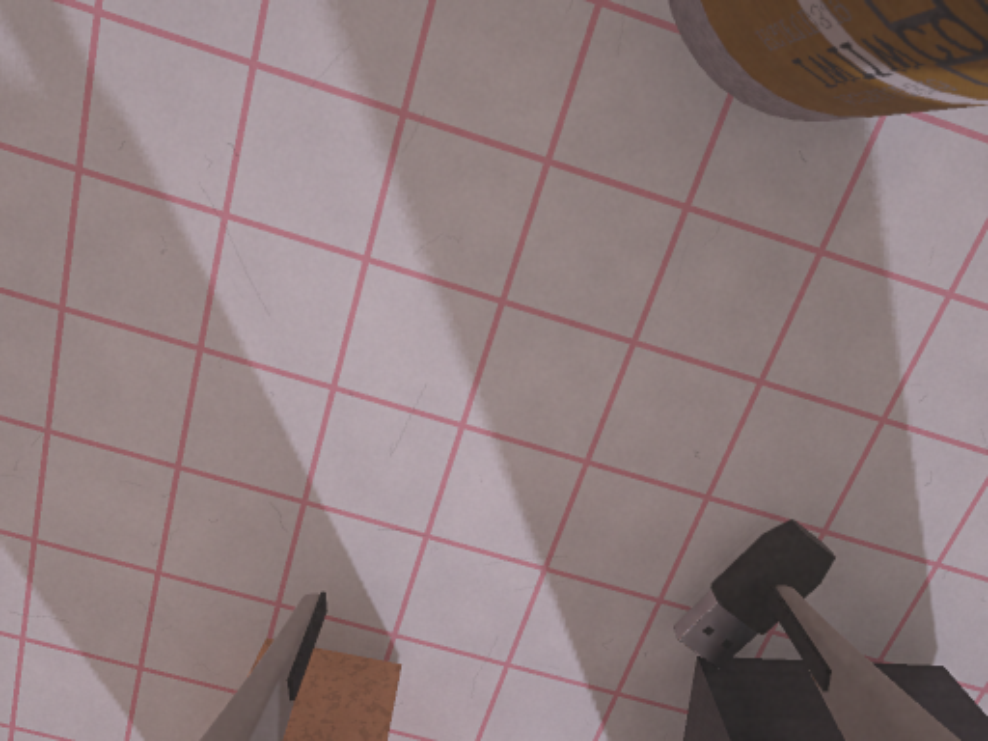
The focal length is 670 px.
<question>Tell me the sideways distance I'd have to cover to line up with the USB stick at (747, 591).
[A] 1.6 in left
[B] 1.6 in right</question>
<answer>B</answer>
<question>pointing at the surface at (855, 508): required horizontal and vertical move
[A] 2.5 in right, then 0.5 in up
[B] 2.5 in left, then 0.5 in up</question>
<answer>A</answer>
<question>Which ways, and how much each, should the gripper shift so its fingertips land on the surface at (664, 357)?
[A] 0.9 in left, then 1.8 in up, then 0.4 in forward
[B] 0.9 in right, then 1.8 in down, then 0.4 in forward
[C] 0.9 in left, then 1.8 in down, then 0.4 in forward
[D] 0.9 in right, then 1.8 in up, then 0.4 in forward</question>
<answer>D</answer>
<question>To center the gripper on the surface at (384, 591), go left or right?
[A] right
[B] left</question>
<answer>B</answer>
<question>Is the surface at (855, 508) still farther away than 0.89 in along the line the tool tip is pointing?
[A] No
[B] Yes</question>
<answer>A</answer>
